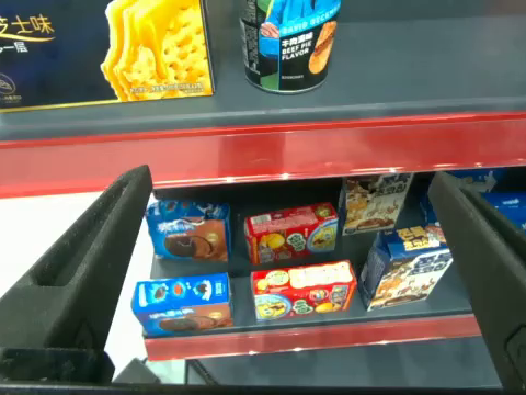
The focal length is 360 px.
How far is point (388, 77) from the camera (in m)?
0.273
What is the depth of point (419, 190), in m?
0.683
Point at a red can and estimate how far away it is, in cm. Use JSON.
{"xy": [289, 234], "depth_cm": 60.1}
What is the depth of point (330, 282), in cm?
52.4
